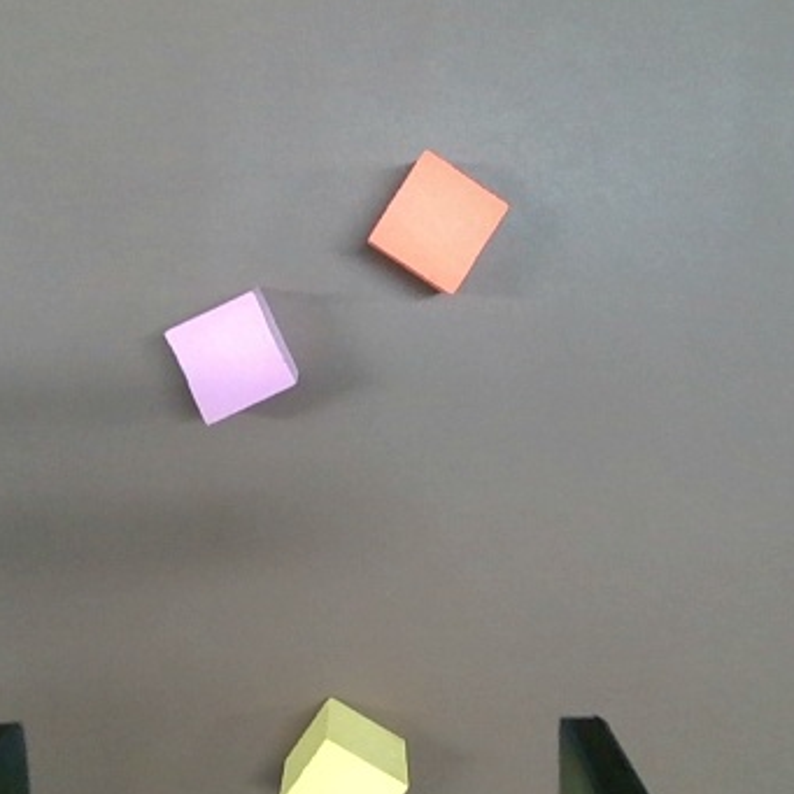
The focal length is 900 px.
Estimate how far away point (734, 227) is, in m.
0.58
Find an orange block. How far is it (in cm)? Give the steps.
Position in the image: (438, 217)
Edges: (409, 268), (467, 178)
Apparent span = sqrt((467 - 409)^2 + (268 - 178)^2) = 107 px
Real span: about 6.1 cm
Distance = focal length * real span / apparent span = 900 * 6.1 / 107 = 51.3 cm
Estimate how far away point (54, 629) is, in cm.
62.4
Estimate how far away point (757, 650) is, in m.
0.62
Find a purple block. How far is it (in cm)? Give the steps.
Position in the image: (234, 355)
Edges: (211, 311), (255, 404)
Apparent span = sqrt((255 - 211)^2 + (404 - 311)^2) = 103 px
Real span: about 6.0 cm
Distance = focal length * real span / apparent span = 900 * 6.0 / 103 = 52.4 cm
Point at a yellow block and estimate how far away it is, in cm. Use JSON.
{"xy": [345, 781], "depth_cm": 57.9}
